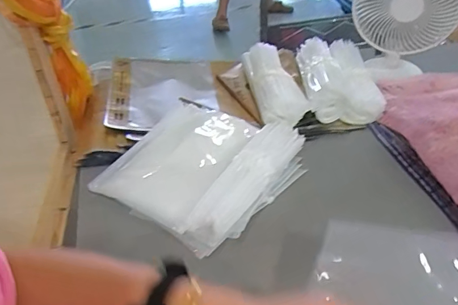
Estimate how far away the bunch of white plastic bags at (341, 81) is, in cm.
82.4
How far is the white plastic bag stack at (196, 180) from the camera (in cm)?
67.0
